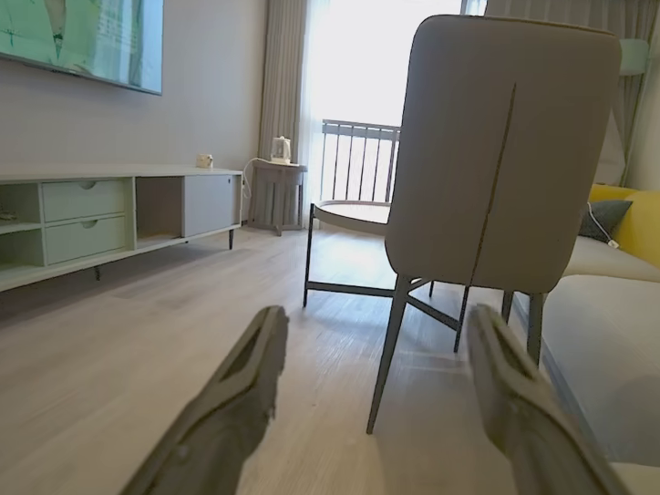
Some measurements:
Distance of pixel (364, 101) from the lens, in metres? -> 3.915 m.
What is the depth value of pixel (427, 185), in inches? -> 36.0 in.
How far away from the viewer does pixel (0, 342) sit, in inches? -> 59.8 in.
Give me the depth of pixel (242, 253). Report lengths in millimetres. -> 2919 mm.
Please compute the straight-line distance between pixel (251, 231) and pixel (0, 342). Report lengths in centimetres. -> 227.0 cm.
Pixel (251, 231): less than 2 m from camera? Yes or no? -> No.
